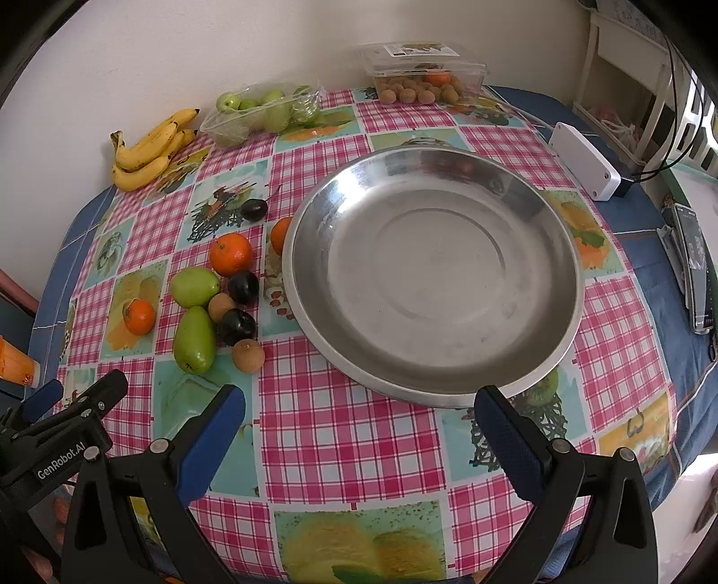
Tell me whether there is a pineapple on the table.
No, there is no pineapple on the table.
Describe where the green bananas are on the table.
The bananas are yellow, at the back left.
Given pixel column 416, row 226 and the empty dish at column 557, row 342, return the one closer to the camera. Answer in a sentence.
Of pixel column 416, row 226 and the empty dish at column 557, row 342, nearest the camera position is the empty dish at column 557, row 342.
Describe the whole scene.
A table with a pink checked, fruit-patterned cloth holds a big round metal pan and loose fruit to its left. Bananas and two clear plastic containers of fruit sit toward the back by the wall. Black gripper arms with blue pads reach in from the bottom of the view.
